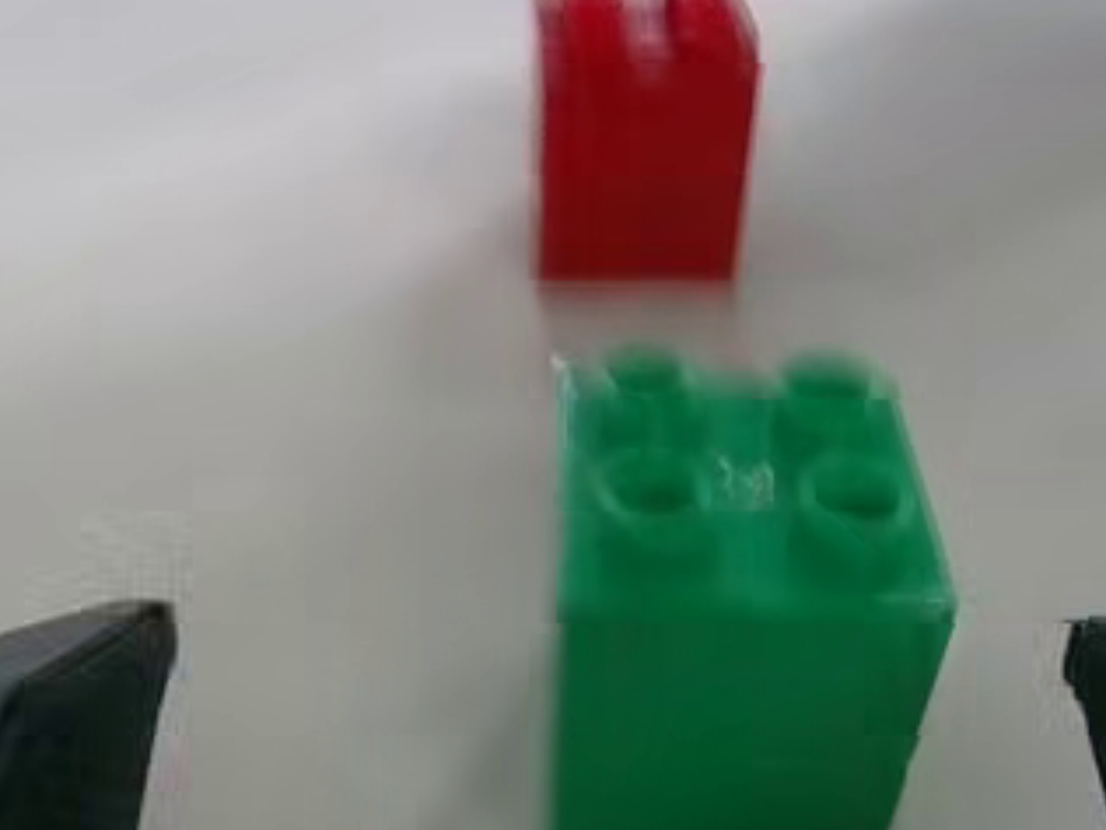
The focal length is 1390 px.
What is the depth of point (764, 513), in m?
0.116
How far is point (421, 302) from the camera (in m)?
0.210
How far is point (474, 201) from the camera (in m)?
0.232
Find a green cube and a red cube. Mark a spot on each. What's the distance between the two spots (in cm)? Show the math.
Green cube: pixel (747, 607), depth ~ 10.8 cm
Red cube: pixel (642, 113), depth ~ 19.8 cm
Difference across the image ~ 6.9 cm
Depth difference = 19.8 - 10.8 = 9.0 cm
Straight-line distance = sqrt(difference across the image**2 + depth difference**2) = sqrt(6.9**2 + 9.0**2) = 11.3 cm
